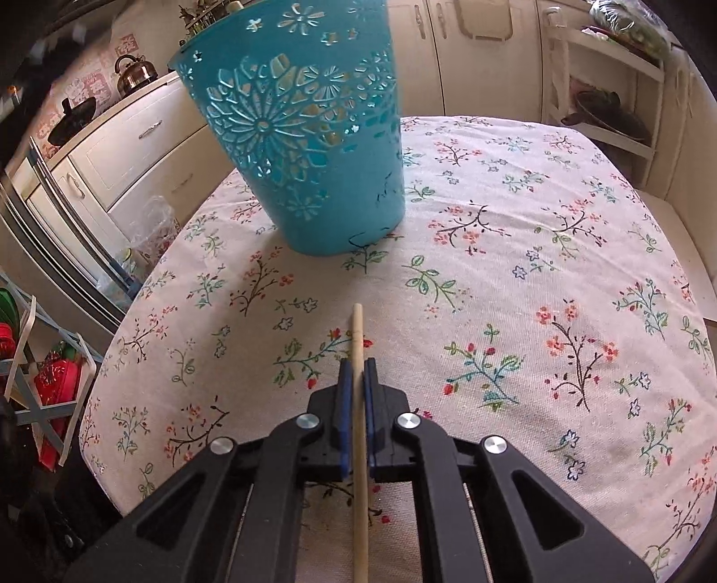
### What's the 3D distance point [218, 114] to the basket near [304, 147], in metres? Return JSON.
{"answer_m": 0.050}

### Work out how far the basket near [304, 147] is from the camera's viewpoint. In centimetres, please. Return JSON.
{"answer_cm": 11.6}

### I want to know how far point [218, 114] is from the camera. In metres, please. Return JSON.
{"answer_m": 0.100}

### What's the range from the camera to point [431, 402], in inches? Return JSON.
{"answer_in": 4.4}

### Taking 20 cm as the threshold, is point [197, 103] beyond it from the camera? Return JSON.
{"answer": false}

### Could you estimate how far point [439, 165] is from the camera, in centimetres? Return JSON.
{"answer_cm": 22.6}

